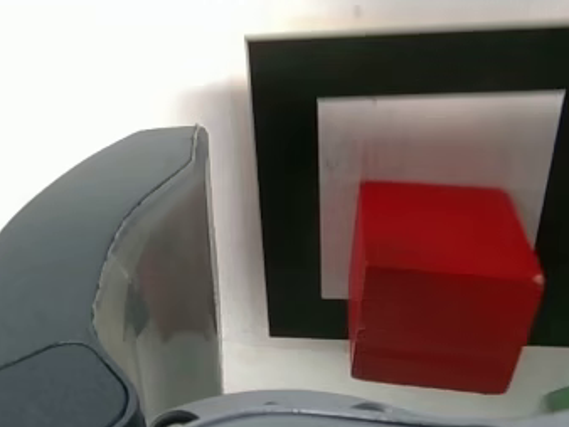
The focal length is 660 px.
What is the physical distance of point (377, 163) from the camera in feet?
0.621

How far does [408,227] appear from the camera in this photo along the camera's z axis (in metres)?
0.174

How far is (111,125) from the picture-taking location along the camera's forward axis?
0.187 meters

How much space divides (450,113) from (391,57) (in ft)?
0.074

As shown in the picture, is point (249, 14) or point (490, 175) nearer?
point (249, 14)

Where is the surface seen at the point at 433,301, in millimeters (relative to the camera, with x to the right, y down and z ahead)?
(35, 21, 165)

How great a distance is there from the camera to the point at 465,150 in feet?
0.609

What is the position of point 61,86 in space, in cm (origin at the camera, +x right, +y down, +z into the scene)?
(-6.4, -3.6, 18.0)

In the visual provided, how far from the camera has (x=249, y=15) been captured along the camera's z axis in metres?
0.167

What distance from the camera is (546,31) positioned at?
16.6cm

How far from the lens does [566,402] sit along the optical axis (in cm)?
23.7

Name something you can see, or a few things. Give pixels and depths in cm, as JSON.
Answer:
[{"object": "red cube", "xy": [441, 281], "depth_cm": 16.2}]

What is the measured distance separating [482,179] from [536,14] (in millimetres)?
47

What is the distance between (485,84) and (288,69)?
5.0cm

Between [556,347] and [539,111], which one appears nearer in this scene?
[539,111]

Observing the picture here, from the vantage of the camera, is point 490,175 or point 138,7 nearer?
point 138,7

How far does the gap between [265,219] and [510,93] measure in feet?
0.251

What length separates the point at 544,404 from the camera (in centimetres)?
23.9
